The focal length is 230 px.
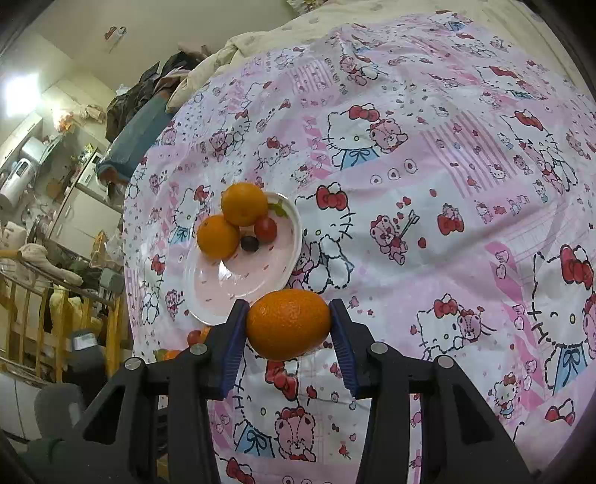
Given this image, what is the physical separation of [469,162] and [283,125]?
30.1 cm

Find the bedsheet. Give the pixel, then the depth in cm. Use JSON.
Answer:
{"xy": [447, 223], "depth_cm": 18.3}

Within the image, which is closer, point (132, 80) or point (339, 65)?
point (339, 65)

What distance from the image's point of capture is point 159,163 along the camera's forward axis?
1.635ft

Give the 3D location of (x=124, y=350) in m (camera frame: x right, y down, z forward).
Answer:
(-1.117, 0.692, 1.149)

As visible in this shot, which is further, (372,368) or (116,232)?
(116,232)

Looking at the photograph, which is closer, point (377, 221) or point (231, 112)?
point (377, 221)

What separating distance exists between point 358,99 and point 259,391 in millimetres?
433

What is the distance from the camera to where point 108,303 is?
1166mm

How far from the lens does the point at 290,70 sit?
1.258 ft

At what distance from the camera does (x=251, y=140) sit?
1.332 feet

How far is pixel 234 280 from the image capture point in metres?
0.304

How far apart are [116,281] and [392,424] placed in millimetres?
2116

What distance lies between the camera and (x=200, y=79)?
0.673 m

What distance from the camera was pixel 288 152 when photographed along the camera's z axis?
1.145ft

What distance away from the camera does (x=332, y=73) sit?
337 mm

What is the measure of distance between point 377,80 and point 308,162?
0.664 feet

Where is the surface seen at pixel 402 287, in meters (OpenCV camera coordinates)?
(0.107, 0.037, 0.195)
